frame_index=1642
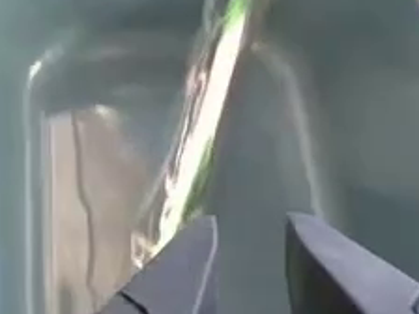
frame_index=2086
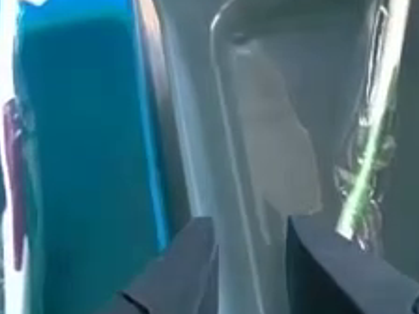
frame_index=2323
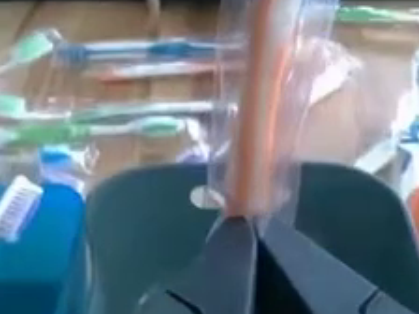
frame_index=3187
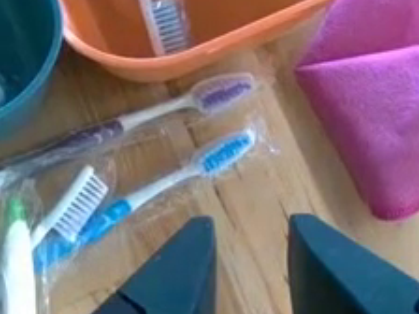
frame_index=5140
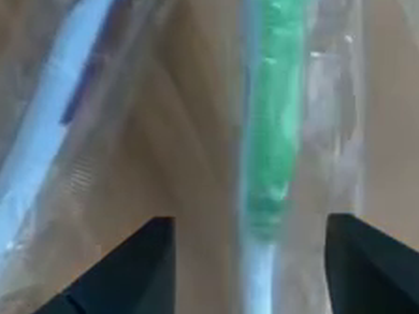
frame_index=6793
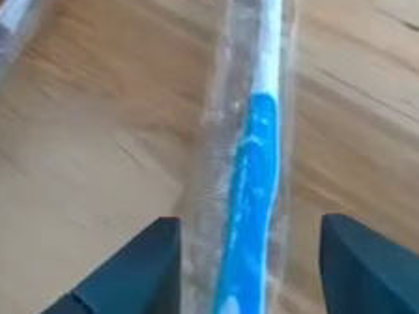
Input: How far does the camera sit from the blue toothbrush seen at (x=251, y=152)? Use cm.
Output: The depth is 14.8 centimetres.
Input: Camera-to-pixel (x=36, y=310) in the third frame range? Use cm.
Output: 32.4 centimetres, roughly.
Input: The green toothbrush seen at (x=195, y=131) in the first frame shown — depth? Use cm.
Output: About 21.1 centimetres from the camera.
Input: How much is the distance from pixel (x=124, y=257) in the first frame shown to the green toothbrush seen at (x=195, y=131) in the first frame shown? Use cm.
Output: Approximately 5.0 centimetres.
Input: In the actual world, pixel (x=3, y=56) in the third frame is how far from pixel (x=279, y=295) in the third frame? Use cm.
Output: That's roughly 47.4 centimetres.
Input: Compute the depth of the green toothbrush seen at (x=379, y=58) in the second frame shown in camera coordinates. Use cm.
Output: Depth: 22.1 centimetres.
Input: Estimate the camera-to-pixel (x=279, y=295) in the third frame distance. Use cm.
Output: Its depth is about 8.3 centimetres.
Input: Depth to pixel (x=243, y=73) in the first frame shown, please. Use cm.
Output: 25.0 centimetres, roughly.
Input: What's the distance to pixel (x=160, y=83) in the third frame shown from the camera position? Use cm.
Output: Its depth is about 47.0 centimetres.
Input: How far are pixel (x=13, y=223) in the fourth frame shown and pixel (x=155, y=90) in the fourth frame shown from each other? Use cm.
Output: 8.8 centimetres
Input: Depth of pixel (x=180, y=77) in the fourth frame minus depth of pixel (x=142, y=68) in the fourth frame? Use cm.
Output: Close to 7.3 centimetres.
